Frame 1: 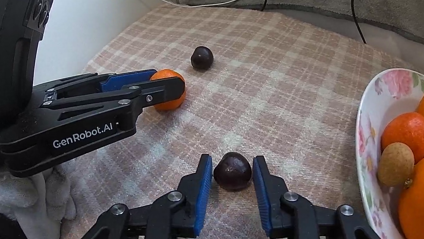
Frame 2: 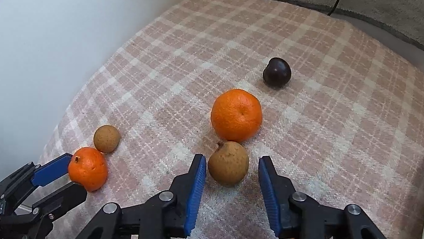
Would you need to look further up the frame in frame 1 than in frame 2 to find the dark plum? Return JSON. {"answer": "no"}
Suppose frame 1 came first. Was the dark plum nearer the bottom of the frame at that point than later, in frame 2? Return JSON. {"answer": "yes"}
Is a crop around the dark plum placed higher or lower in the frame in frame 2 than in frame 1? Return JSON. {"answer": "higher"}
